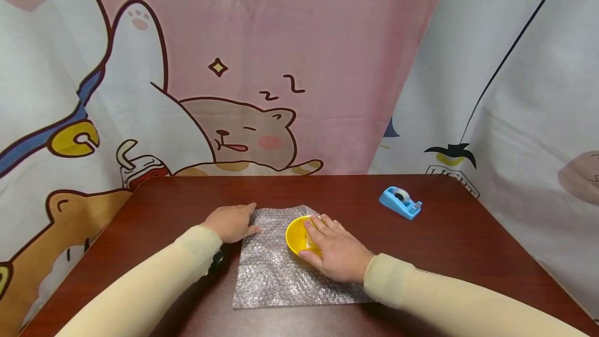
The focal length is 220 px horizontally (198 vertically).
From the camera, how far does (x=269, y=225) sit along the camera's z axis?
1.824ft

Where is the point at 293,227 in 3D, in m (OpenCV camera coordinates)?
(0.002, 0.144, 0.495)

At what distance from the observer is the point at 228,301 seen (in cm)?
41.1

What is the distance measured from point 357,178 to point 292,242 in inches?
14.67

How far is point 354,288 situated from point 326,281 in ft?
0.178

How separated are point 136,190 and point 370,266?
655 millimetres

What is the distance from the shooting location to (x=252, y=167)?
693mm

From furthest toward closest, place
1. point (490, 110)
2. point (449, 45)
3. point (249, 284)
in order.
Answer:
point (490, 110) > point (449, 45) > point (249, 284)

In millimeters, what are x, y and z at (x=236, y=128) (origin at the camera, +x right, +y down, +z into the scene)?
(-151, -121, 585)

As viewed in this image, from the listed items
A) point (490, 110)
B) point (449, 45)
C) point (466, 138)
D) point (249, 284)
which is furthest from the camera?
point (466, 138)

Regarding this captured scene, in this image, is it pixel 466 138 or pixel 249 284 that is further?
pixel 466 138

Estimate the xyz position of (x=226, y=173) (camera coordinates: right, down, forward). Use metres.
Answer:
(-0.216, 0.012, 0.709)

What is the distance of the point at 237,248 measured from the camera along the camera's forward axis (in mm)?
501

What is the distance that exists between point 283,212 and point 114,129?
1.611ft

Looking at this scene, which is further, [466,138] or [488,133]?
[466,138]

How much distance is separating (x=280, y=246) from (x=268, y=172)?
0.280 metres

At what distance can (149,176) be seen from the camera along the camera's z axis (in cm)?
70.1

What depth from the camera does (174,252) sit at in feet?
1.186

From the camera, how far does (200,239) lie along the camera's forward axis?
38.4 cm

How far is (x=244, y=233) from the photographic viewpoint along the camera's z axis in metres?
0.475

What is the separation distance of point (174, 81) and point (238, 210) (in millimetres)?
346

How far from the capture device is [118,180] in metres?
0.579

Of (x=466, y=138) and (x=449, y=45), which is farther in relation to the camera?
(x=466, y=138)
